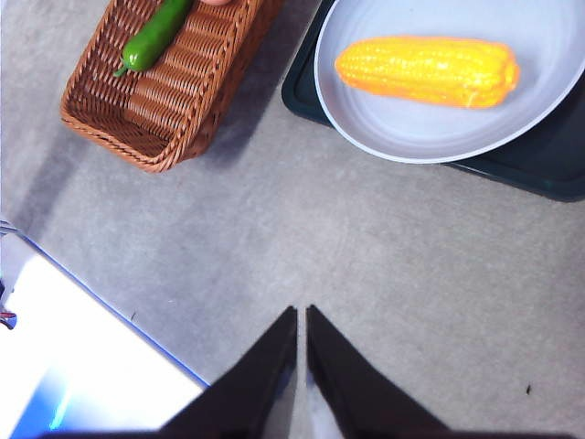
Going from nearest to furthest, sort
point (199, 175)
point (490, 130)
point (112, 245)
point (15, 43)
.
point (490, 130) < point (199, 175) < point (112, 245) < point (15, 43)

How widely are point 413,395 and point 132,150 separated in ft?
1.02

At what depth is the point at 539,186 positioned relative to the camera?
0.908ft

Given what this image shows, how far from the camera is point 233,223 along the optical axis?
15.28 inches

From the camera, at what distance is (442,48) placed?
283mm

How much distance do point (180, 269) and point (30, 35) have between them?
50.2 cm

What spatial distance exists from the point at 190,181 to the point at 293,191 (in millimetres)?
122

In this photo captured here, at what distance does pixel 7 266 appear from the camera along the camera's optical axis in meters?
0.52

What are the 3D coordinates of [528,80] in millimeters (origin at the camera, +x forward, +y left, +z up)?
(294, -162, 97)

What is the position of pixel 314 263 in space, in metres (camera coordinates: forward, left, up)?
(0.343, -0.013, -0.038)

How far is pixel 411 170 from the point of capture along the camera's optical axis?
325 mm

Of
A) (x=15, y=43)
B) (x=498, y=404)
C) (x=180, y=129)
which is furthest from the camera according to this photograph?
(x=15, y=43)

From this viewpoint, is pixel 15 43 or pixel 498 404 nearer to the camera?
pixel 498 404

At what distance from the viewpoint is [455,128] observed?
12.21 inches

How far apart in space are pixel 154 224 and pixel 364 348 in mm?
252

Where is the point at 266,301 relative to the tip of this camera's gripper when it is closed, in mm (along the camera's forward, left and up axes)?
(232, 30, -42)

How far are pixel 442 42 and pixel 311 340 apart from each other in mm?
262

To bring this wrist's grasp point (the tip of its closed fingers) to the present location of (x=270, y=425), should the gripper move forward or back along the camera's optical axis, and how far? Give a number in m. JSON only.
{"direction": "back", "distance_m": 0.048}

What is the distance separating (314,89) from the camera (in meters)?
0.38

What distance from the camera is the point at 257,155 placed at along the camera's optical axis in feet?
1.29

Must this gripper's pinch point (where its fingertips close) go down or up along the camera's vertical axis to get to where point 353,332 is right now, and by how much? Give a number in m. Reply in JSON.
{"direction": "down", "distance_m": 0.058}

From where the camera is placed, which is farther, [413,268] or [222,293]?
[222,293]

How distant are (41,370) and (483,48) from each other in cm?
52.4

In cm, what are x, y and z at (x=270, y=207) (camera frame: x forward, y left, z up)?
(37.4, 2.7, 1.0)

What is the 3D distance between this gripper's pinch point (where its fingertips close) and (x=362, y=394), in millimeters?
50

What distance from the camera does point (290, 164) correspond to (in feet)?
1.23

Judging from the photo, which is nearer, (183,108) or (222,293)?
(222,293)
